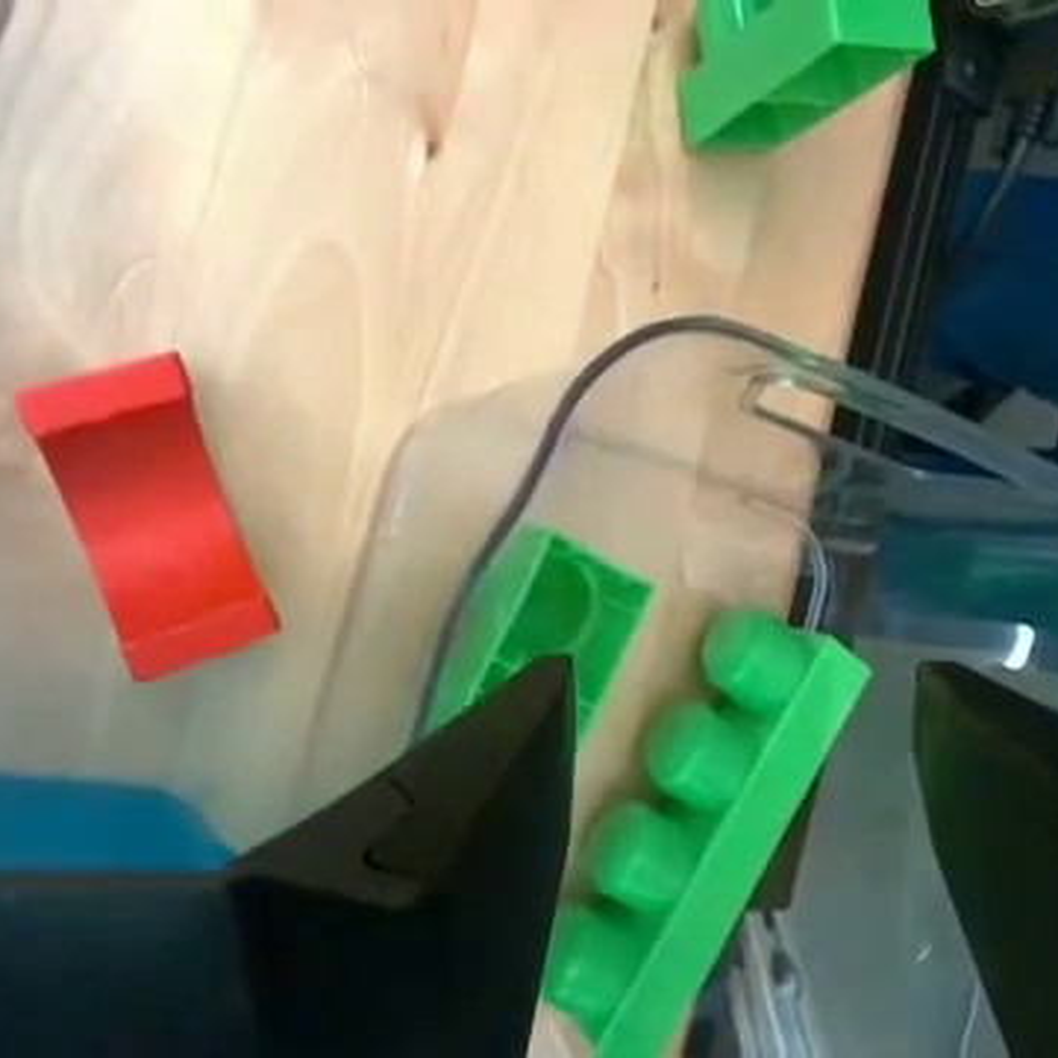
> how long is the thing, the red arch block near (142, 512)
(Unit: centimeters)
Approximately 5.9 cm
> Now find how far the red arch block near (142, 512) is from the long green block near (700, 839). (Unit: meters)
Approximately 0.162 m
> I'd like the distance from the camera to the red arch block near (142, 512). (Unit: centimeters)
Approximately 18.9 cm
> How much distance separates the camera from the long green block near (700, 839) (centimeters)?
Approximately 26.1 cm
